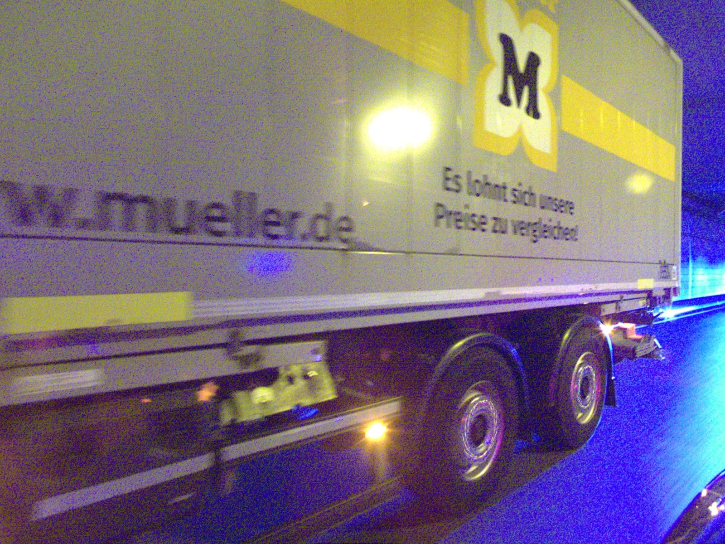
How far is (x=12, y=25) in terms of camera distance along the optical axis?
1.12 metres

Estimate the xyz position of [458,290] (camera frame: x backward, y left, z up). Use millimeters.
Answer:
(-2446, -522, -94)

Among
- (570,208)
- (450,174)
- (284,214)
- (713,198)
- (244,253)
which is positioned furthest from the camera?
(713,198)

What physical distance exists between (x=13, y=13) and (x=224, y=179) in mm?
658

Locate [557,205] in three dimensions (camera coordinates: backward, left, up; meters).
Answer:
(-3.25, -1.40, 0.46)

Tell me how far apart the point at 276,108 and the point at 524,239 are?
199 centimetres

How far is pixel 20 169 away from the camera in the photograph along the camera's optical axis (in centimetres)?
114

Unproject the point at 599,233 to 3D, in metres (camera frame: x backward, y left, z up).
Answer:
(-3.81, -1.99, 0.31)

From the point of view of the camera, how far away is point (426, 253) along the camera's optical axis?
2.34 metres

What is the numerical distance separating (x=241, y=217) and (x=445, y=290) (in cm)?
132

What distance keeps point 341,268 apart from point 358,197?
0.32 m

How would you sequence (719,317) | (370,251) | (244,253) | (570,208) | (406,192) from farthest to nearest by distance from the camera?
(719,317), (570,208), (406,192), (370,251), (244,253)

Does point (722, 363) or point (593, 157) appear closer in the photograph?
point (593, 157)

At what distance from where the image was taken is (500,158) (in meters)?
2.80

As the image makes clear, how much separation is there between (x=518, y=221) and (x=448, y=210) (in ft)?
2.47

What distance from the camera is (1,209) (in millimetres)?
1170

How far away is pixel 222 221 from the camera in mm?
1534

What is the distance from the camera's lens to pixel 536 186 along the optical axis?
2.91 m

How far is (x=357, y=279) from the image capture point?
1.94 meters

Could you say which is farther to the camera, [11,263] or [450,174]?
[450,174]

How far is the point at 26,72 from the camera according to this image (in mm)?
1147

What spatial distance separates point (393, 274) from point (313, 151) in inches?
25.9

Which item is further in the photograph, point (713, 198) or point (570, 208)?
point (713, 198)
